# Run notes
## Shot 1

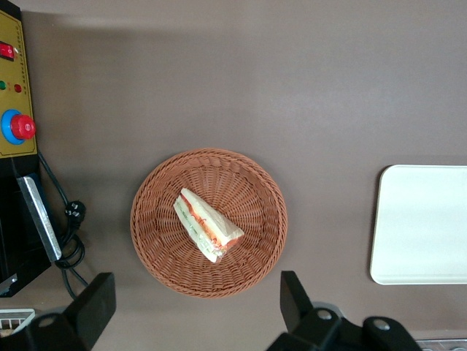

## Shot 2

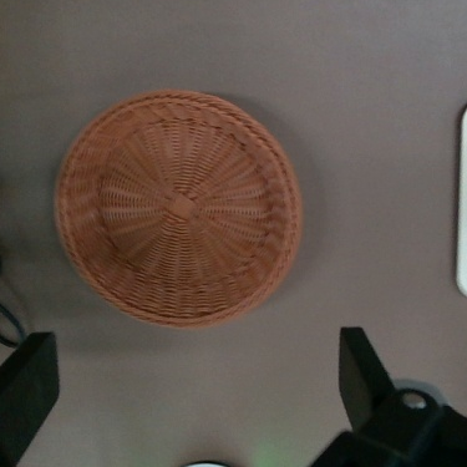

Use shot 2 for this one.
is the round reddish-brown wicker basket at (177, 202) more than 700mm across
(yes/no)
no
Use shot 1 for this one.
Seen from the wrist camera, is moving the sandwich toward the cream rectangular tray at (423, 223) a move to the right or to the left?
right
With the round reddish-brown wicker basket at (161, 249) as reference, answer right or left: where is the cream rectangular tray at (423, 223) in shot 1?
right
